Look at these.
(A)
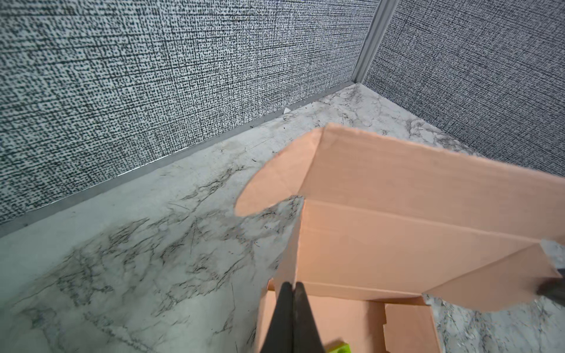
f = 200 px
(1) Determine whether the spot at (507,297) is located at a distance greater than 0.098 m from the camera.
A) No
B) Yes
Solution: B
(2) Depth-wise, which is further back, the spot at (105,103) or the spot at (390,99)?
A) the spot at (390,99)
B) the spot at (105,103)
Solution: A
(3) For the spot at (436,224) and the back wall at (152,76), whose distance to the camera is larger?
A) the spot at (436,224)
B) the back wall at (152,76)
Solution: B
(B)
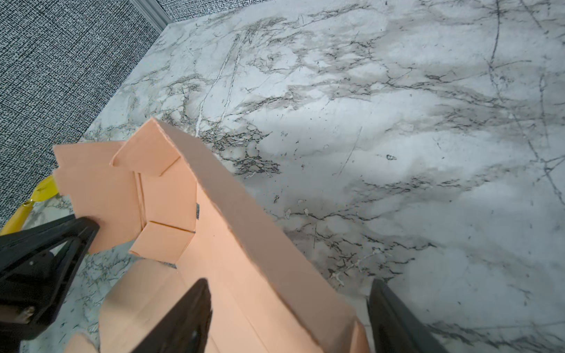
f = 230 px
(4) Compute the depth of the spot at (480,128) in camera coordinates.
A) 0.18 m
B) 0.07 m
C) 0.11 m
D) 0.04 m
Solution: A
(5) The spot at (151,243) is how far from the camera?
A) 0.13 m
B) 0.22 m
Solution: B
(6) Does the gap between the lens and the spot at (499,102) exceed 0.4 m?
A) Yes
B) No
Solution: B
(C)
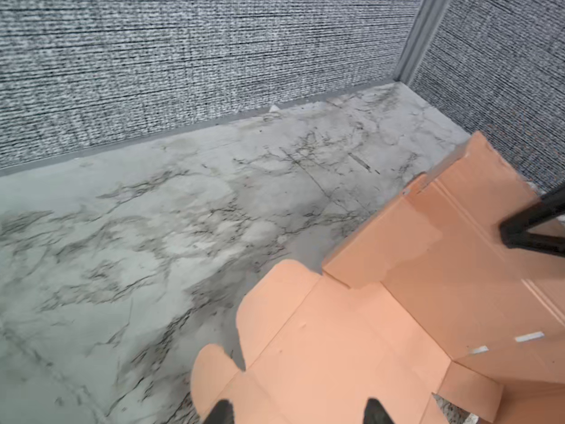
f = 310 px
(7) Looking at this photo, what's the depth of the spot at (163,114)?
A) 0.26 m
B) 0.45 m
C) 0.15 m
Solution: B
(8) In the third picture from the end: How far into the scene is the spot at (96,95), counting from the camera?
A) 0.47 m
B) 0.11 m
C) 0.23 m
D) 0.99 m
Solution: C
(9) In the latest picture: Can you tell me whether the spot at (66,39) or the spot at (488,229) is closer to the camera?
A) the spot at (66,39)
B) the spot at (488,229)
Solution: B
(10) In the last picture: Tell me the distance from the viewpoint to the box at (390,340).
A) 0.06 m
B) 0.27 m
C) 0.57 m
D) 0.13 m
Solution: B
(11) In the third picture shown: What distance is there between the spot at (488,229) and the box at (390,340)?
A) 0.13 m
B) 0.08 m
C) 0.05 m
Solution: A
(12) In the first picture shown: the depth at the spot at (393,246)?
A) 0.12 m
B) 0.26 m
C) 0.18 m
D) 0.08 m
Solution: A
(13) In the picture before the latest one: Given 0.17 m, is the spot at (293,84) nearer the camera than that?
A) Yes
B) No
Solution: B
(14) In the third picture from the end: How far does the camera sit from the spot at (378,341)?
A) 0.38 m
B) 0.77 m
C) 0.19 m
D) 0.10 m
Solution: C
